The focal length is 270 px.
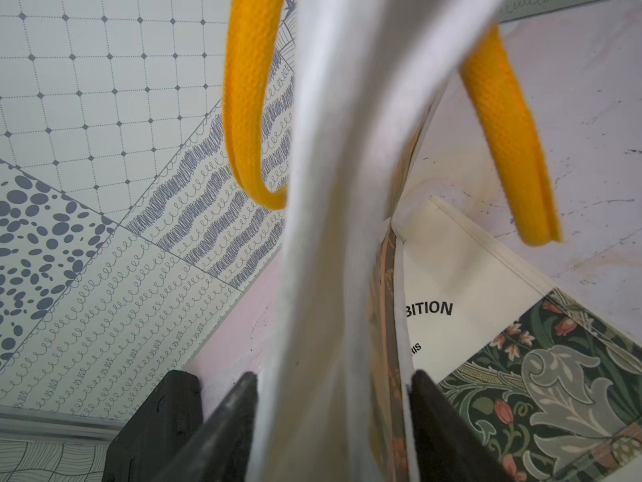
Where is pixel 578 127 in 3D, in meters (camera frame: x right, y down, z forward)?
(0.314, -0.130, 0.310)

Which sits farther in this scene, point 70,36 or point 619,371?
point 70,36

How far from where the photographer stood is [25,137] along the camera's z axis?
40.7cm

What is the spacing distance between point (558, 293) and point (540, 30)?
1.445 ft

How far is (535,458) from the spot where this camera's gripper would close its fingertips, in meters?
0.207

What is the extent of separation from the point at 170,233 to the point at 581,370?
0.604m

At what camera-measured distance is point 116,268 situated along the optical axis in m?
0.523

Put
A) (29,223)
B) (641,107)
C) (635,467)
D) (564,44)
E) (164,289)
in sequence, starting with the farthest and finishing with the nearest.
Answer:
1. (164,289)
2. (29,223)
3. (564,44)
4. (641,107)
5. (635,467)

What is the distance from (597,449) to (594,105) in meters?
0.349

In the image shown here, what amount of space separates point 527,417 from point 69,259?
66.2 centimetres

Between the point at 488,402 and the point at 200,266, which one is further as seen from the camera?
the point at 200,266

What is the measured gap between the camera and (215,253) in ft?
1.944

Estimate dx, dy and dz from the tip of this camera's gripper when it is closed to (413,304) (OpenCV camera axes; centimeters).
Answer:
(10.8, 2.4, 22.8)

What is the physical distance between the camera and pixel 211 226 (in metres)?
0.567

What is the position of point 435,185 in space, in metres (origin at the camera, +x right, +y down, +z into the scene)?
(0.179, -0.082, 0.412)

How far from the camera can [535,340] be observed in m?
0.226

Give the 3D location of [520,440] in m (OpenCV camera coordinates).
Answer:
(0.154, 0.143, 0.204)

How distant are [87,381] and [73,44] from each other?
0.570 metres

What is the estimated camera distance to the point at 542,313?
0.233 metres

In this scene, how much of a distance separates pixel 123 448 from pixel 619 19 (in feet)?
3.220

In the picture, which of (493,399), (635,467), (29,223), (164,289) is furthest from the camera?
(164,289)

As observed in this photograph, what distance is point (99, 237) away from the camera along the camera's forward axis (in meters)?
0.493

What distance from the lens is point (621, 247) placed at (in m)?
0.235

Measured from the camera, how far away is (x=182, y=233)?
1.799 ft

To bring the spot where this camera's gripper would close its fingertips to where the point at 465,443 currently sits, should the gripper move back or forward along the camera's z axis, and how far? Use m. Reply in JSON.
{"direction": "back", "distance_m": 0.033}

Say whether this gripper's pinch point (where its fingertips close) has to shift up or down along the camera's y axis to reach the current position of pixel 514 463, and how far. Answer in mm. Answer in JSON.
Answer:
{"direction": "down", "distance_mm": 109}

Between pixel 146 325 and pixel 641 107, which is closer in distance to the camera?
pixel 641 107
